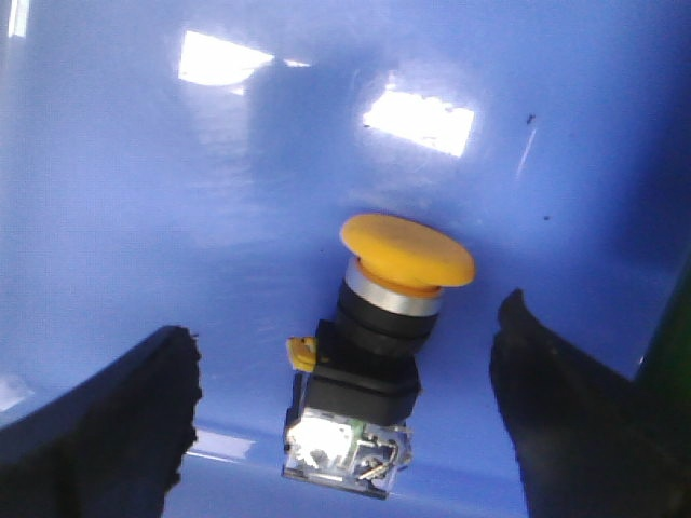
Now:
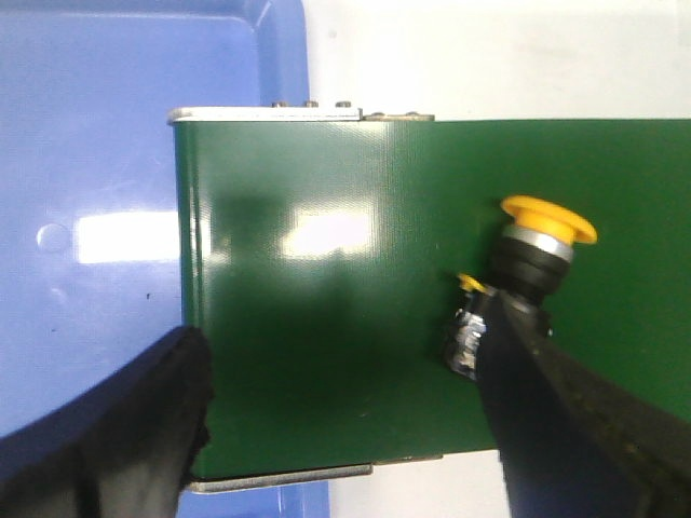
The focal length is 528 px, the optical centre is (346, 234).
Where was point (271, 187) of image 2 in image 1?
out of view
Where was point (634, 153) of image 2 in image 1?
out of view
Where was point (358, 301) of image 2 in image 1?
out of view
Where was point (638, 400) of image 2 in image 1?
on the gripper
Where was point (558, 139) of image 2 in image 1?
out of view
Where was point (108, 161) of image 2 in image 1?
out of view
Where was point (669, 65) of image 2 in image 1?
out of view
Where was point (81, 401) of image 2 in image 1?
on the gripper
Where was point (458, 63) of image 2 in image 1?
out of view
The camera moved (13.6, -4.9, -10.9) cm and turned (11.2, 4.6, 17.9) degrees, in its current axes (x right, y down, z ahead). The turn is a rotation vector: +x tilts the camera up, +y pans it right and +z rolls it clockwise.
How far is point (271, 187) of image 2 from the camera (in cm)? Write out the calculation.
In image 1: out of view, so can't triangulate
Depth ~ 22.1 cm
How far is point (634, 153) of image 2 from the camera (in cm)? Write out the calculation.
In image 1: out of view, so can't triangulate
Depth ~ 24.9 cm
